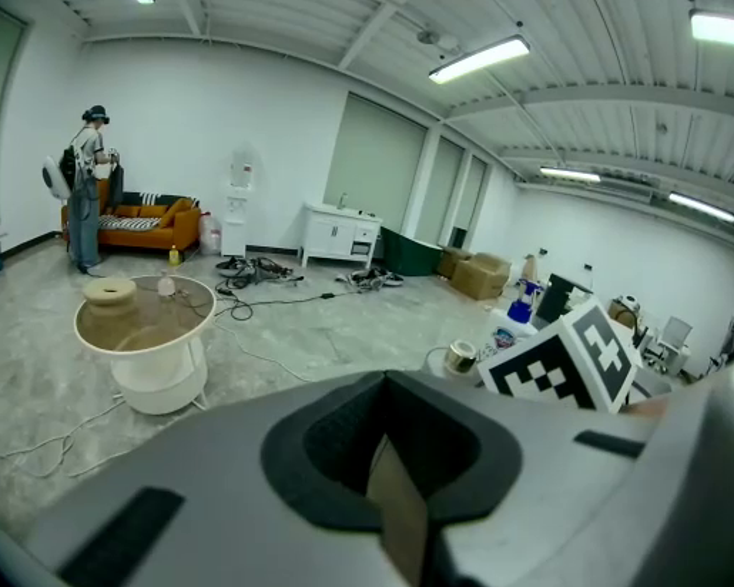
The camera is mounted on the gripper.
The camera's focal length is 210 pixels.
<question>Between the spot at (384,111) and the spot at (540,222), what's the distance in centimeters?</question>
<answer>The distance from the spot at (384,111) to the spot at (540,222) is 409cm.</answer>
<question>how far away is the spot at (389,244) from the camera in this shot
Use centimeters.</question>
<answer>The spot at (389,244) appears at a camera distance of 295cm.</answer>
<question>How far are the spot at (300,354) and the spot at (572,247) from each other in centimeters?</question>
<answer>Measured point to point, the spot at (300,354) and the spot at (572,247) are 520cm apart.</answer>
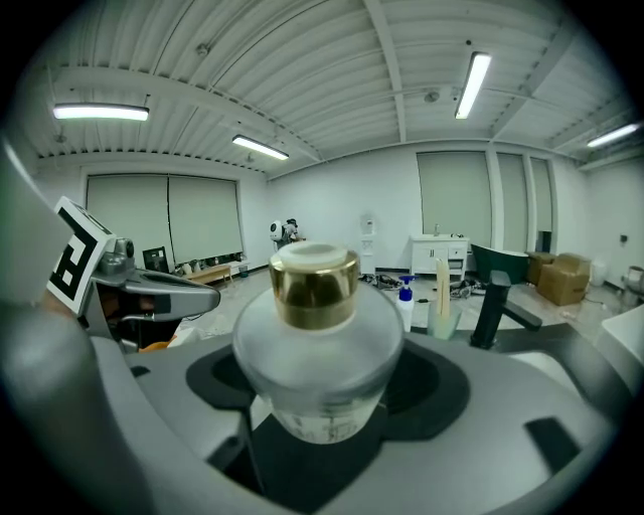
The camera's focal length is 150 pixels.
<question>Between the spot at (360,317) and the spot at (396,185), what's the distance in centimeters?</question>
<answer>The distance from the spot at (360,317) to the spot at (396,185) is 317cm.</answer>
<question>how far away is the spot at (370,136) from the camera in this shot
Use centimeters.</question>
<answer>The spot at (370,136) appears at a camera distance of 235cm.</answer>
<question>How far are the spot at (414,355) and the spot at (370,136) from each other in centimeters?</question>
<answer>Measured point to point, the spot at (414,355) and the spot at (370,136) are 336cm apart.</answer>
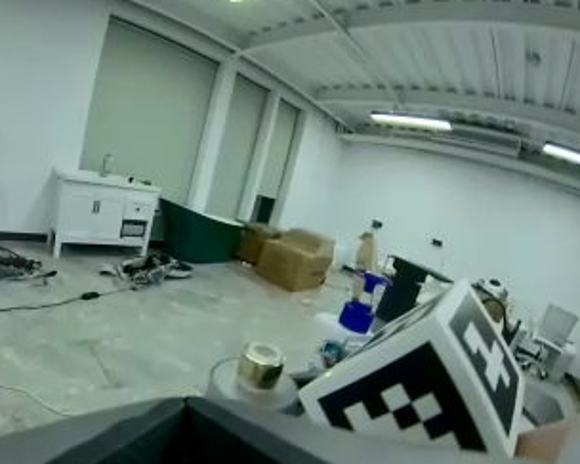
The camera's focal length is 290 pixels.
<question>Between the spot at (216,41) and the spot at (132,167), what's the distance in centimeters?</question>
<answer>The distance from the spot at (216,41) to the spot at (132,167) is 182cm.</answer>
<question>how far away is the spot at (214,209) from the camera in this shot
Use centimeters.</question>
<answer>The spot at (214,209) appears at a camera distance of 381cm.</answer>
<question>How far are the spot at (96,232) and the spot at (214,209) from each other in centimeters?</question>
<answer>Measured point to point, the spot at (96,232) and the spot at (214,209) are 185cm apart.</answer>
